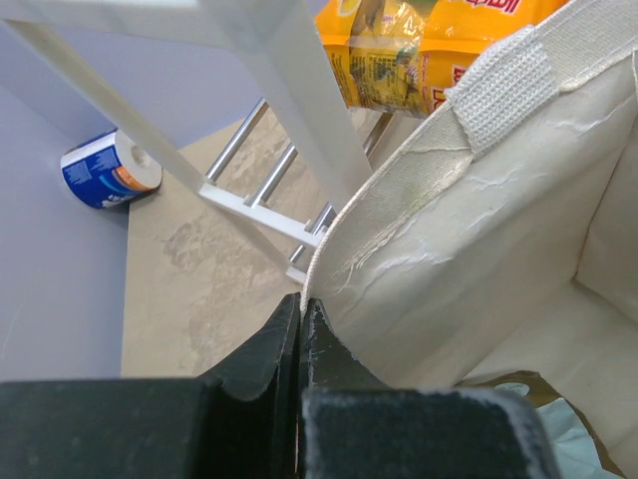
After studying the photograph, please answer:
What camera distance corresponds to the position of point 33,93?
551 mm

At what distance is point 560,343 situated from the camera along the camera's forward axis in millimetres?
338

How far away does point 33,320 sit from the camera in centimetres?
45.5

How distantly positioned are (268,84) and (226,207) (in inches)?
7.55

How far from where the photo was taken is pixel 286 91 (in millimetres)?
103

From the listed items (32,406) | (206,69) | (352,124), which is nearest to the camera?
(32,406)

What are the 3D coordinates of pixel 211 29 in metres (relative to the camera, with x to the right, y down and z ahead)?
(-0.028, -0.052, 0.094)

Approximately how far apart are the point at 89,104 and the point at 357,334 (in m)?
0.608

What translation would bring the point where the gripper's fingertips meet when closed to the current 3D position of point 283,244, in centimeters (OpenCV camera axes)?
(-4.5, -2.2, 34.6)

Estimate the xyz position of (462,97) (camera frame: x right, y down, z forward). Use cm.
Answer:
(5.3, -5.6, 14.9)

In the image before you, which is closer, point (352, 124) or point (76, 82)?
point (352, 124)

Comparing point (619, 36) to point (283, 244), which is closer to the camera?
point (619, 36)

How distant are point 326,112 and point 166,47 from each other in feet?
1.748

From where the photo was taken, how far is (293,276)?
431 mm

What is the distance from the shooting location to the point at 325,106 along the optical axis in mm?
114

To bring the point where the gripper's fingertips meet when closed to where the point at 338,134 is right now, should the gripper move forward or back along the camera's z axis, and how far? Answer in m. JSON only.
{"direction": "back", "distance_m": 0.024}

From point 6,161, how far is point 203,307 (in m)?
0.320

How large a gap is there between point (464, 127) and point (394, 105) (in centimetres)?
9.7

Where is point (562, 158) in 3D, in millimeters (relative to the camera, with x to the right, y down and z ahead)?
(105, -37, 171)

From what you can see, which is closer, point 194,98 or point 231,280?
point 231,280

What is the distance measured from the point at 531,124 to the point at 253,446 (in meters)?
0.165

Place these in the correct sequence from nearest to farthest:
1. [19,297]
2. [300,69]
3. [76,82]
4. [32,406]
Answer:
[32,406]
[300,69]
[76,82]
[19,297]

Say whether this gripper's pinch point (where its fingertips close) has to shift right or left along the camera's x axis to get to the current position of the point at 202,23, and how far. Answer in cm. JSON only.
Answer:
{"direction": "left", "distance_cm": 2.2}

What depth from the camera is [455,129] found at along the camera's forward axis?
15.4 cm

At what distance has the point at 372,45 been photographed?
0.226 metres

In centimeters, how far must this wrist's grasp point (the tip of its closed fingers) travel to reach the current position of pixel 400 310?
5.2

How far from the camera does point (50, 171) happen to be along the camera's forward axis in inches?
22.01
